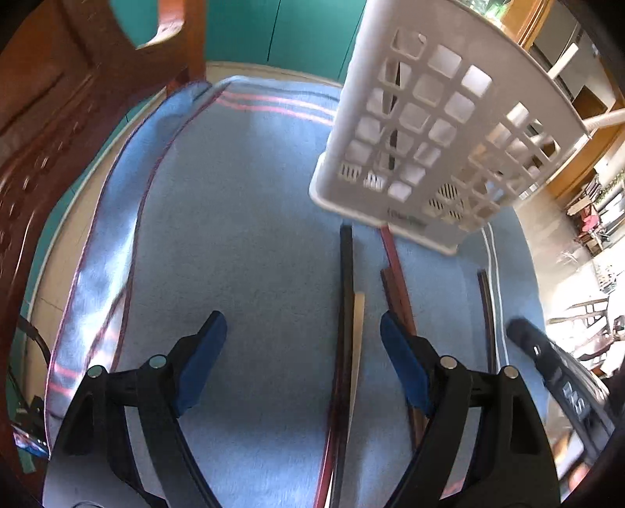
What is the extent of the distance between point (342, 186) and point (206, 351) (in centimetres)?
12.8

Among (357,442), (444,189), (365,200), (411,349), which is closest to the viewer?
(411,349)

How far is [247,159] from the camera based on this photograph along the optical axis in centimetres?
17.2

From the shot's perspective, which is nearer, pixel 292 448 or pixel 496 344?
pixel 292 448

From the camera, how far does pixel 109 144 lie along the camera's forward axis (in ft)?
2.00

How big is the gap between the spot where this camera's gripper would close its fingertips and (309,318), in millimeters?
7

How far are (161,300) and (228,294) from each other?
0.04 metres

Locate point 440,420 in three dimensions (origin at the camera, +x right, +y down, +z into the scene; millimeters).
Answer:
(39, 47, 46)

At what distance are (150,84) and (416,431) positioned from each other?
0.29m

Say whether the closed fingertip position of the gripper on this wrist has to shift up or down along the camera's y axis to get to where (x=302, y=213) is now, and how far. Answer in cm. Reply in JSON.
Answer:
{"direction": "up", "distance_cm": 6.2}

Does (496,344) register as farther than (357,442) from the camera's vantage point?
Yes

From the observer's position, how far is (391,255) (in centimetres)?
16.2

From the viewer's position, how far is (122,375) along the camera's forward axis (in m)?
0.06

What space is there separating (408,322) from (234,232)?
0.410 feet

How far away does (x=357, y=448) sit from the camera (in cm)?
10.3

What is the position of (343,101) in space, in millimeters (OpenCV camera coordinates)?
(22, -79, 106)

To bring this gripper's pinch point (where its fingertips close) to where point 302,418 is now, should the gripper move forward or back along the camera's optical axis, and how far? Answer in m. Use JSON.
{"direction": "back", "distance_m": 0.023}

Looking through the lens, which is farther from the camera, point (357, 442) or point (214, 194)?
point (214, 194)

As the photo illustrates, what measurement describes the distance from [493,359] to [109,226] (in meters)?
0.32

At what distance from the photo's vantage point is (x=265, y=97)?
7.96 inches

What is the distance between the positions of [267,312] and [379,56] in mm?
142

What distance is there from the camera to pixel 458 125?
0.09 m

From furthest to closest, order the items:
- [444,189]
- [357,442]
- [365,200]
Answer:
1. [365,200]
2. [444,189]
3. [357,442]

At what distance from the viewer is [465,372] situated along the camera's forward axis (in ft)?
0.20

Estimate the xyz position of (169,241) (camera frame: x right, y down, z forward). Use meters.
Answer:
(-0.079, -0.007, 0.129)

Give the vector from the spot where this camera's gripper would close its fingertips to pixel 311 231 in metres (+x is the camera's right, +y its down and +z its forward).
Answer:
(0.007, -0.049, 0.031)

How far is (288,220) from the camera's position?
16.0 centimetres
